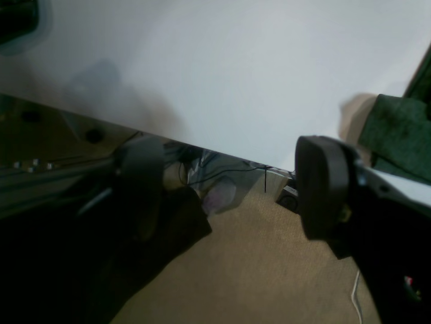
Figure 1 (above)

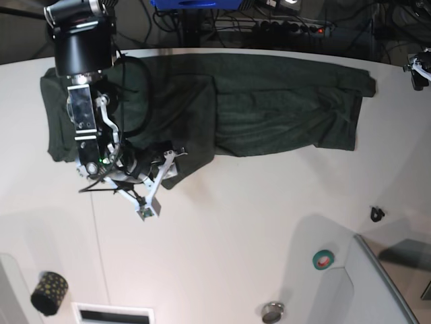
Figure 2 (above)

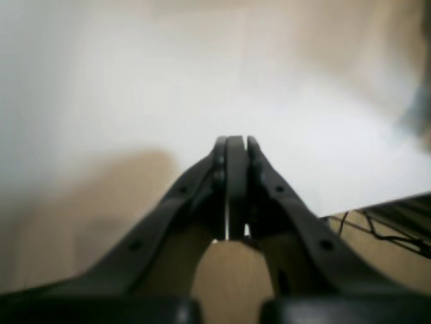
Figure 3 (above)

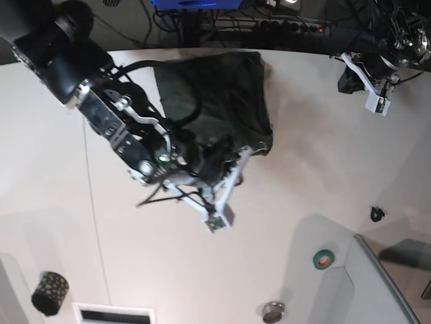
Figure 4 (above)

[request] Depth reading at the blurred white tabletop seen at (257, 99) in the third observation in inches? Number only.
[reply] 5.9
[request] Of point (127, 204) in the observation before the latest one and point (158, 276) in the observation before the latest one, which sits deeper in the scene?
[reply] point (127, 204) in the observation before the latest one
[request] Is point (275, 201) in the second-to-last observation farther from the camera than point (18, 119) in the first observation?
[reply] No.
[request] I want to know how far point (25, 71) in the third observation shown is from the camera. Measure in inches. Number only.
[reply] 5.6
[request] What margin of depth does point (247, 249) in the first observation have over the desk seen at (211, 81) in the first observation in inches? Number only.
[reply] 33.4
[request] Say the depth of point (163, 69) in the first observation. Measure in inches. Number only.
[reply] 10.0
